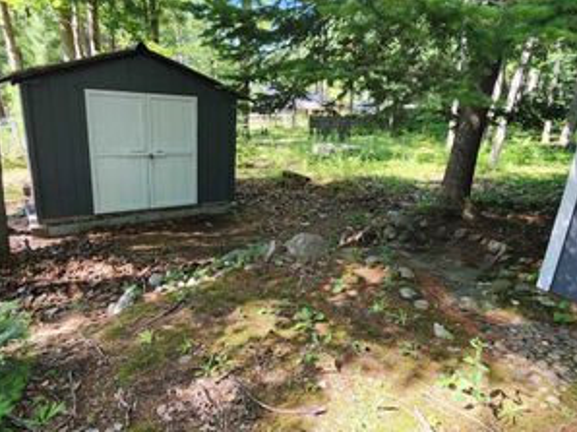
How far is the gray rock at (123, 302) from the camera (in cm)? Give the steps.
Edge pixels: (137, 286), (108, 315)
Real size ≈ 32.5 cm
Size in pixels = √((137 − 108)² + (315 − 286)²) = 41 px
Focal length ≈ 430 px
Depth = focal length × real size ÷ size in pixels = 430 × 32.5 ÷ 41 = 340.9 cm
